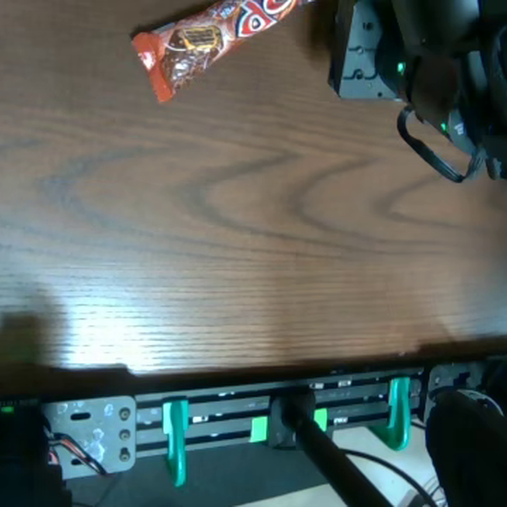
Operator: Give the end-effector-frame move to the red snack bag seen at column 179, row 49, all three parts.
A: left by 0.023 meters; up by 0.059 meters; forward by 0.311 meters B: right by 0.023 meters; up by 0.059 meters; forward by 0.311 meters C: right by 0.023 meters; down by 0.059 meters; forward by 0.311 meters D: left by 0.023 meters; down by 0.059 meters; forward by 0.311 meters
Robot: A
